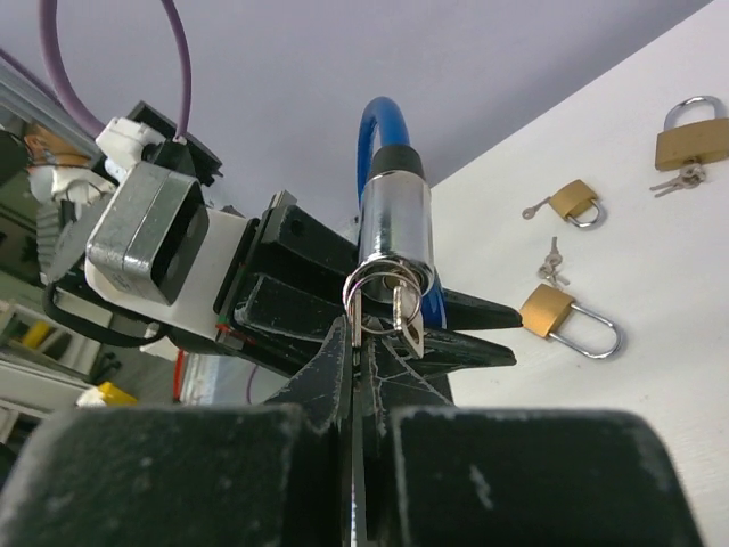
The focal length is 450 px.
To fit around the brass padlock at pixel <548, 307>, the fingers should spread 0.048 m.
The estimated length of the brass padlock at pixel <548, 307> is 0.107 m.
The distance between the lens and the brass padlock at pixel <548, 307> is 0.500 m.
